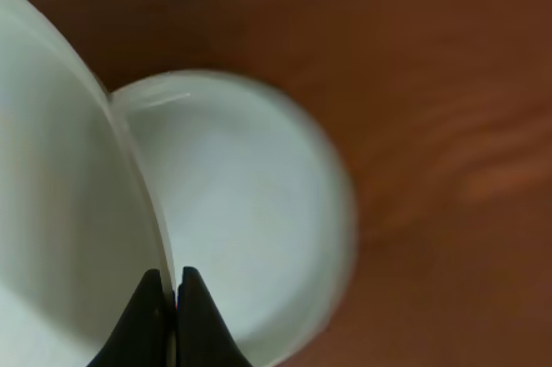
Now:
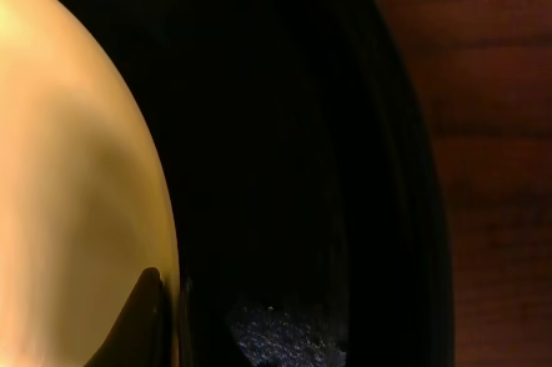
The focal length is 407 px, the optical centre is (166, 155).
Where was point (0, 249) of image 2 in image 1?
out of view
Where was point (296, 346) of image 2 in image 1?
out of view
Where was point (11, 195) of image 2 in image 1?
out of view
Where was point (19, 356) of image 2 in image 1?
out of view
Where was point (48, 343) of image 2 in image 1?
out of view
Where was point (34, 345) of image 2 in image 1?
out of view
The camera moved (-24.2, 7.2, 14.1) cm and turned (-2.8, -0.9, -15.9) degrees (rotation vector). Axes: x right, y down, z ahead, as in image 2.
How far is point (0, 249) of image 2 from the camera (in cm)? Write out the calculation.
Same point in image 1: out of view, so can't triangulate
Estimated depth ≈ 10.6 cm
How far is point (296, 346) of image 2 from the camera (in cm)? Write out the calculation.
Same point in image 1: out of view, so can't triangulate
Estimated depth ≈ 11.2 cm
